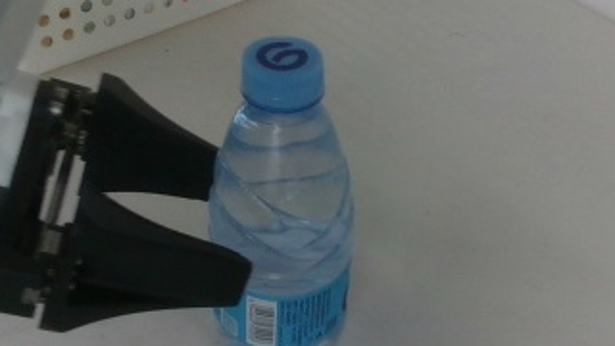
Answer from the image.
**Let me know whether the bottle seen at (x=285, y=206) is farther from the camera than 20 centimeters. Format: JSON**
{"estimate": true}

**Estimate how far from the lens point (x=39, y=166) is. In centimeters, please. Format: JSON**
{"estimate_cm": 29.9}

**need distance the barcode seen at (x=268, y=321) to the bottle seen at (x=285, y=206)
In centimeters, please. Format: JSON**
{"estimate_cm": 6.4}

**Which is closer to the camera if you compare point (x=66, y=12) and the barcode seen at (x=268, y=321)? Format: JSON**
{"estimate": "barcode seen at (x=268, y=321)"}

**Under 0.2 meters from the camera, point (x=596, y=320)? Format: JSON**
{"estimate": false}

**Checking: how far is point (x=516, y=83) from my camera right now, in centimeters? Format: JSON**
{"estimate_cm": 60.6}

